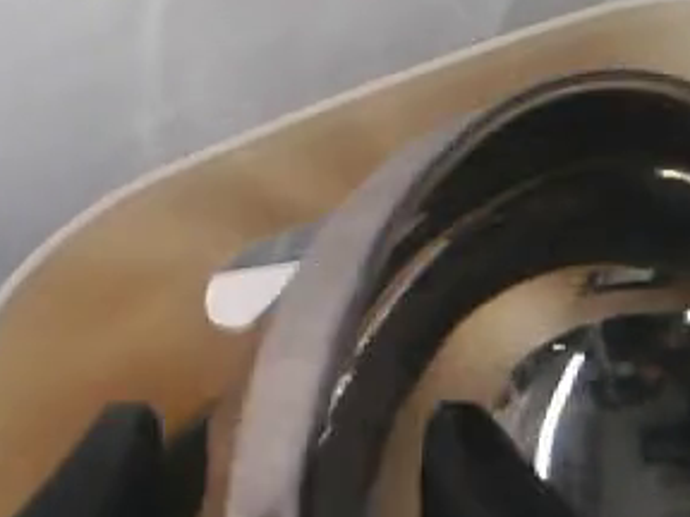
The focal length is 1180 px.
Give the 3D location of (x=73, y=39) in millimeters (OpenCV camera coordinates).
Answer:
(-84, -68, 357)

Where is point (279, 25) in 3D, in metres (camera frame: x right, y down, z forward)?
(-0.020, -0.073, 0.363)

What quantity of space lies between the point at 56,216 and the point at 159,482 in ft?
1.09

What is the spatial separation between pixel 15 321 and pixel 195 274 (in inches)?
1.24

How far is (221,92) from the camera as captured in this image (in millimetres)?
384

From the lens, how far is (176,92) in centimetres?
38.2

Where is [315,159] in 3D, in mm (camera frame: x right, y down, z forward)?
(-5, -17, 201)

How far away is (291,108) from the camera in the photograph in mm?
395

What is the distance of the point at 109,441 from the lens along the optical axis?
0.346ft

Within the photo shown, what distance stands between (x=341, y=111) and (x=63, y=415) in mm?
68

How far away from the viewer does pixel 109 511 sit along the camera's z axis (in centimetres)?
9.3

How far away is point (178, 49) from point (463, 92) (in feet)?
0.59

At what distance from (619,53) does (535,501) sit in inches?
5.15

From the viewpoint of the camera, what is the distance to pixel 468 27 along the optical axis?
375mm

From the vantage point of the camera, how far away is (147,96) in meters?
0.38

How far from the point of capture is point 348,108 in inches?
7.93

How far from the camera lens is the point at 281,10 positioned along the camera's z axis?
358 mm
